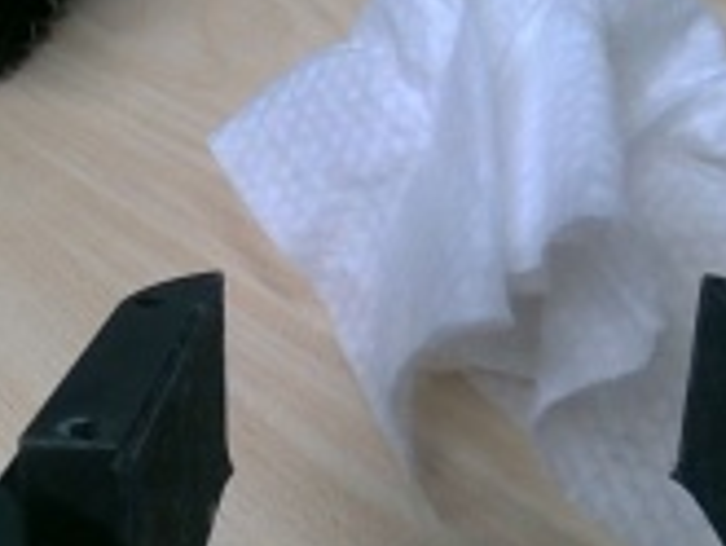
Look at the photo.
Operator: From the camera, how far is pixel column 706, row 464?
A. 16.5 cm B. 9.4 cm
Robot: B.
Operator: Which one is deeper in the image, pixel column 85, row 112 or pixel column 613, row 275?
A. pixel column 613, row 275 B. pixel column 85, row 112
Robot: B.
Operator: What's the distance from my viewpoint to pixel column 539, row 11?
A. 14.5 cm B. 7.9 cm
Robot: A.
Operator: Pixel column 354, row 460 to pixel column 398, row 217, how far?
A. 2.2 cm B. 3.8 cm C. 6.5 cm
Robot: B.
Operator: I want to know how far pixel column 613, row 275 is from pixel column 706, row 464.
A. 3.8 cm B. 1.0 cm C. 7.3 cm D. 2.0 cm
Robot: A.
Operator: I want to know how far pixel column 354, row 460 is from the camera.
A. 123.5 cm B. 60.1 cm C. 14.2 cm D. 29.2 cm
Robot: C.
